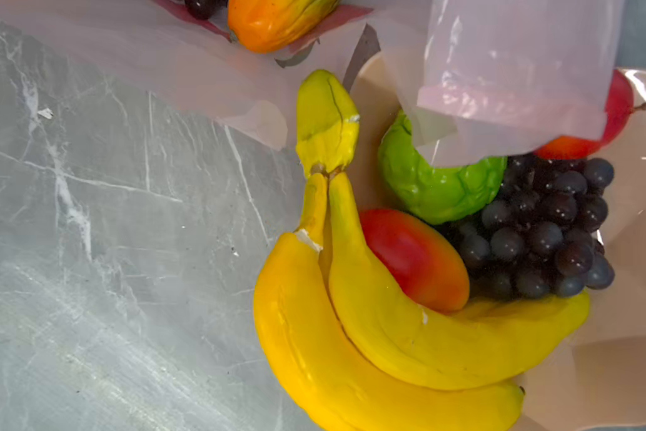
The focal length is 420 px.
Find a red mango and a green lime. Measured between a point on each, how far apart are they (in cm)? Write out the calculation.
Red mango: pixel (408, 246), depth: about 21.2 cm
Green lime: pixel (441, 196), depth: about 21.4 cm
Offset across the image: about 2.9 cm
Depth offset = 21.4 - 21.2 = 0.2 cm
Distance = sqrt(offset across the image^2 + depth offset^2) = sqrt(2.9^2 + 0.2^2) = 2.9 cm
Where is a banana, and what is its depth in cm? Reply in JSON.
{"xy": [475, 347], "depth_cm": 19.3}
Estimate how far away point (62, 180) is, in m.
0.256
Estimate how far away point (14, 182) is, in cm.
25.1
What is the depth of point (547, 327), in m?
0.218
